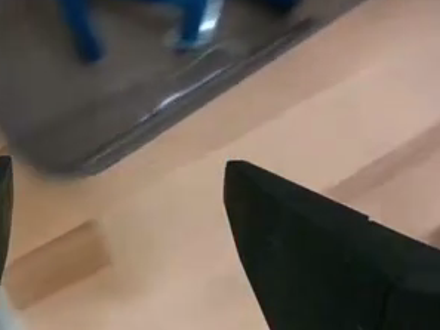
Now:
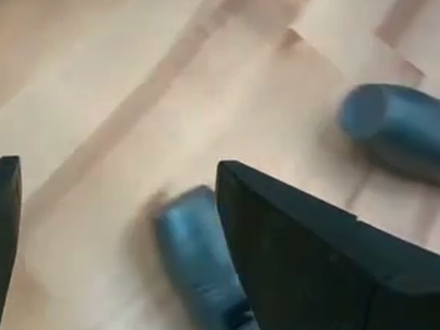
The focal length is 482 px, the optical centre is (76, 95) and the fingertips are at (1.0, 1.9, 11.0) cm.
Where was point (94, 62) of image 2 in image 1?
[411, 77]
